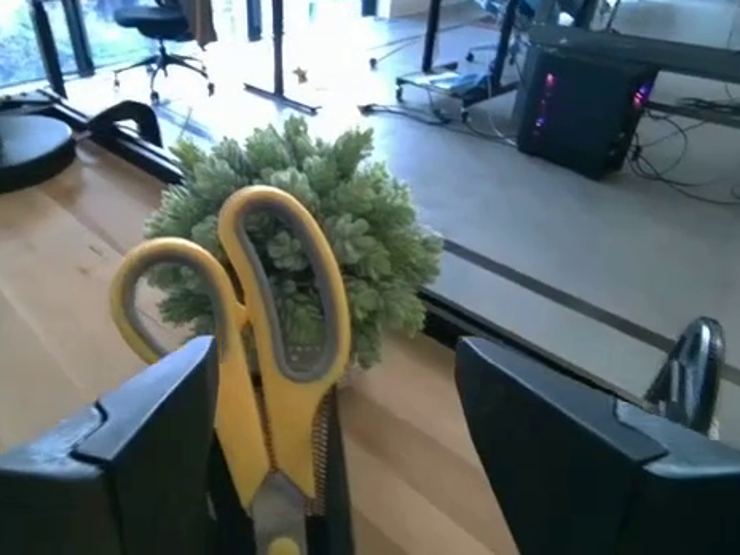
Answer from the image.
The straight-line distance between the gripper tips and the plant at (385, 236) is 138 mm.
